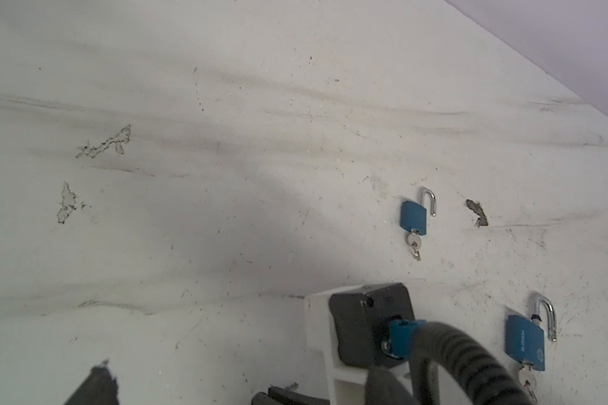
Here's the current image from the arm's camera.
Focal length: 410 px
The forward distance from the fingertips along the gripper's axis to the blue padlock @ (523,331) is 20 cm.
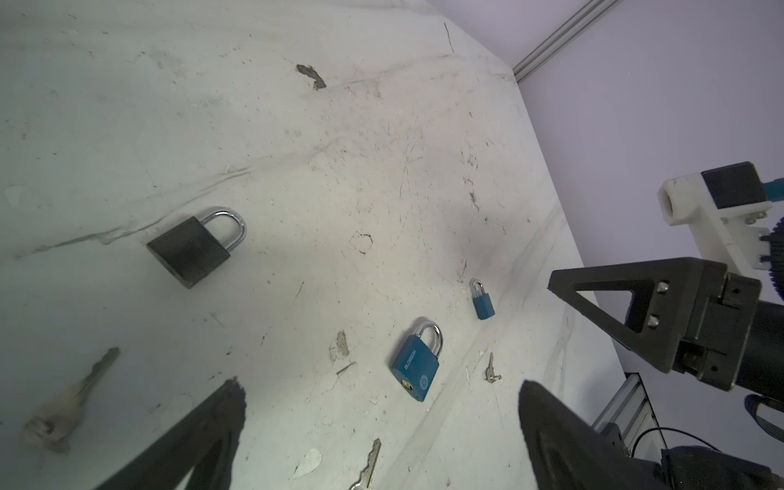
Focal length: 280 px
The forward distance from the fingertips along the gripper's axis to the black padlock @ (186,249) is 8 cm.
